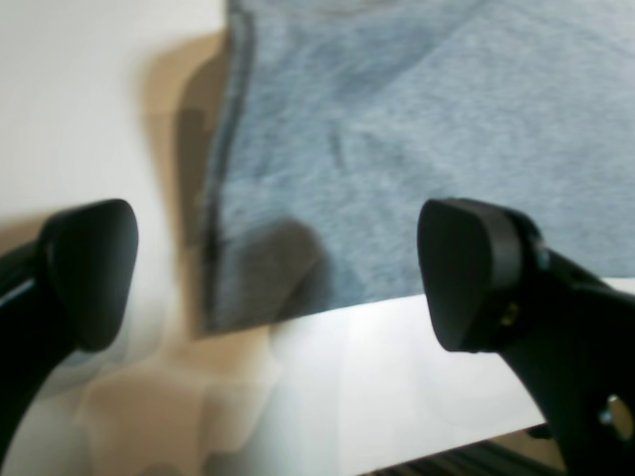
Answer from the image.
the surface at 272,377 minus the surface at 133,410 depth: 2.1 centimetres.
